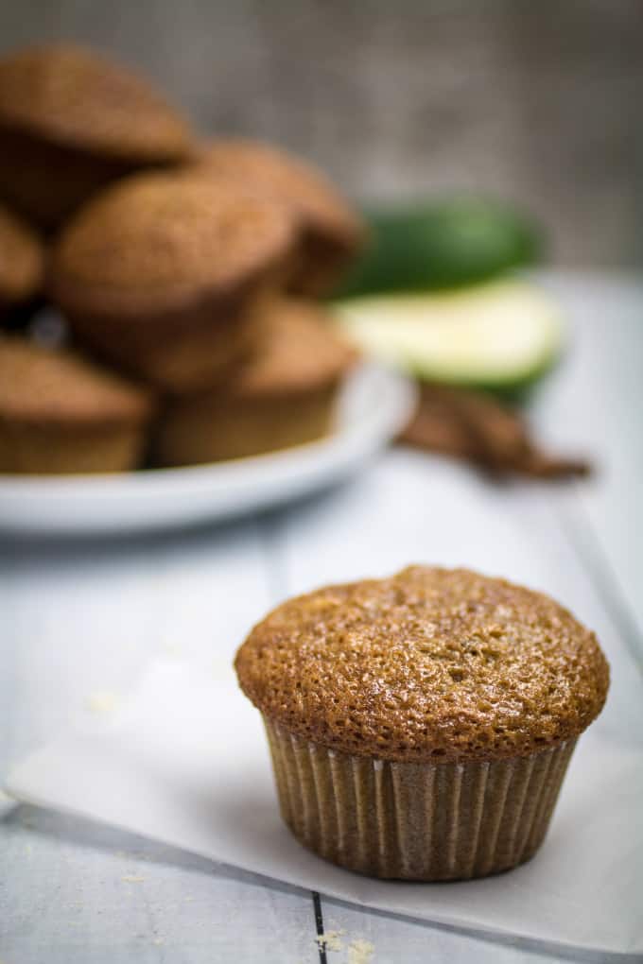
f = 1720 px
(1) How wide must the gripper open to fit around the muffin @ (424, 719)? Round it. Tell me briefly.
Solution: About 6 cm, judging by the image.
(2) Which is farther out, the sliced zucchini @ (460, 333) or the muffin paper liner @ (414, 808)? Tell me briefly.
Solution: Looks like the sliced zucchini.
